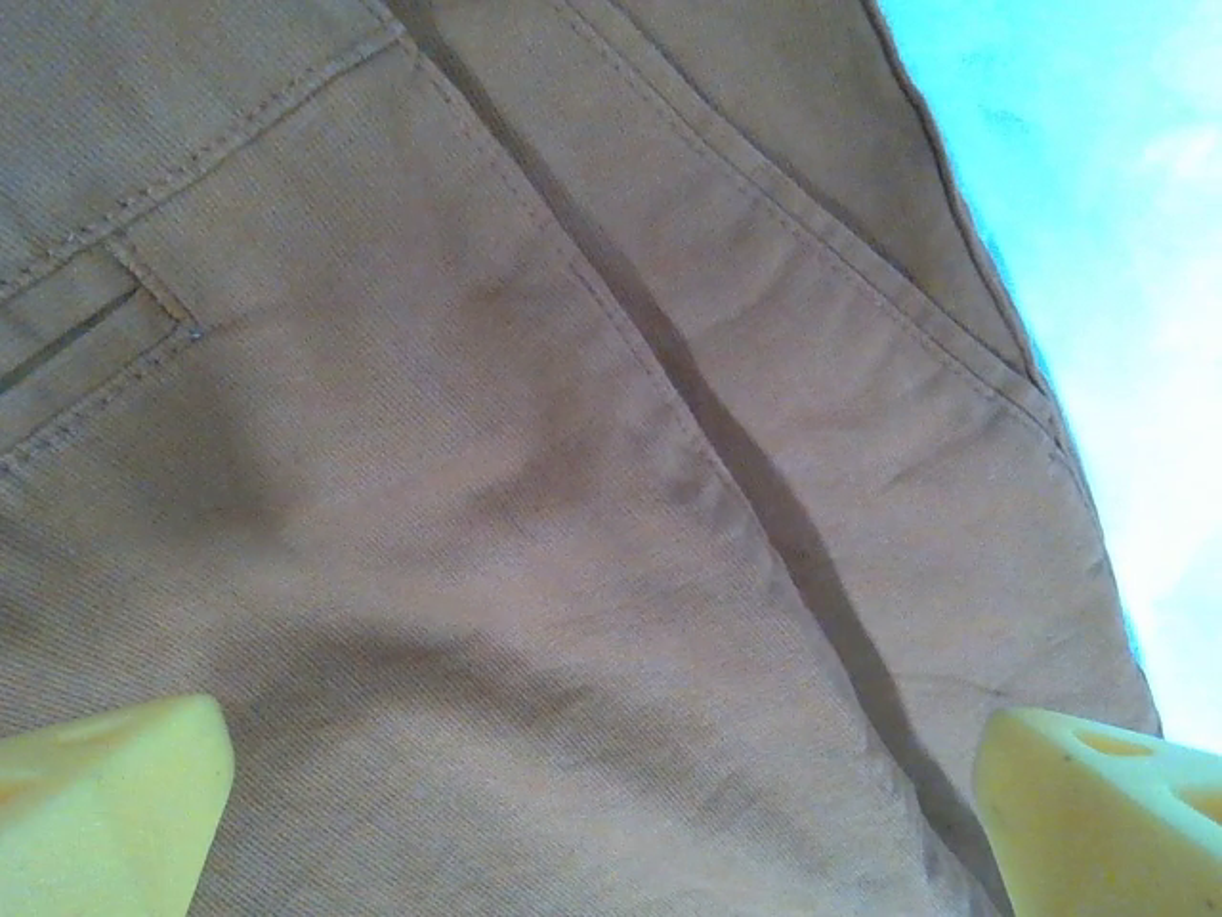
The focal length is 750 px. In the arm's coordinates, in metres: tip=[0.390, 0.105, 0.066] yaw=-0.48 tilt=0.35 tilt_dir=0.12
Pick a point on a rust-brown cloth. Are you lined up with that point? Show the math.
Rust-brown cloth: pixel (571, 480)
Going straight down, the gripper lands at: (528, 582)
Error right in the picture ≈ 0.008 m
Error up in the picture ≈ 0.019 m
Picture right, in the arm's axes = (cos(yaw), sin(yaw)) = (cos(-0.48), sin(-0.48)) = (0.887, -0.462)
Picture up, in the arm's axes = (-sin(yaw), cos(yaw)) = (0.462, 0.887)
Move = error right × picture right + error up × picture up = 0.008 × (0.887, -0.462) + 0.019 × (0.462, 0.887) = (0.016, 0.013) m
New position = tip + move = (0.390, 0.105) + (0.016, 0.013) = (0.406, 0.118) m
Distance to move = √(0.016² + 0.013²) = 0.021 m
Lined up (within 0.02 m)? 0.021 ≥ 0.02, so no
